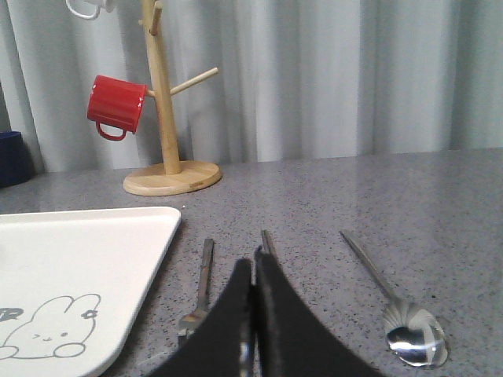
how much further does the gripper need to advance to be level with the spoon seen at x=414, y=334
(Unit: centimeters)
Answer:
10 cm.
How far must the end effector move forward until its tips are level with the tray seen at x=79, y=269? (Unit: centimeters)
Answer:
21 cm.
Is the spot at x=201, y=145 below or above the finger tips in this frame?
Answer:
Above.
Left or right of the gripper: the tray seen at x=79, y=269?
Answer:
Left.
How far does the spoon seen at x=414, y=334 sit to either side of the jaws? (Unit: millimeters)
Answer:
Right: 100 mm.
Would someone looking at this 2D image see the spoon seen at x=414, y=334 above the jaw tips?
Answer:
No.
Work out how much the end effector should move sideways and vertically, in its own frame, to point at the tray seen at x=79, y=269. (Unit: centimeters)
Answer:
Left: 16 cm; down: 13 cm.
